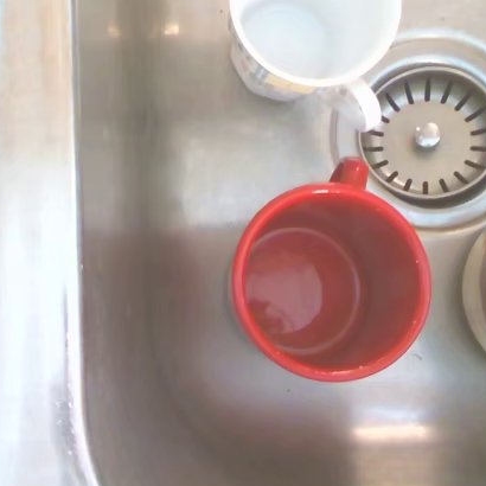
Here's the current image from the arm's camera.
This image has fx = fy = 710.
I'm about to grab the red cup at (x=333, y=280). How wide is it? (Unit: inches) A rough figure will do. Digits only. 4
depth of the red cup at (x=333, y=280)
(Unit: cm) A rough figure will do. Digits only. 43
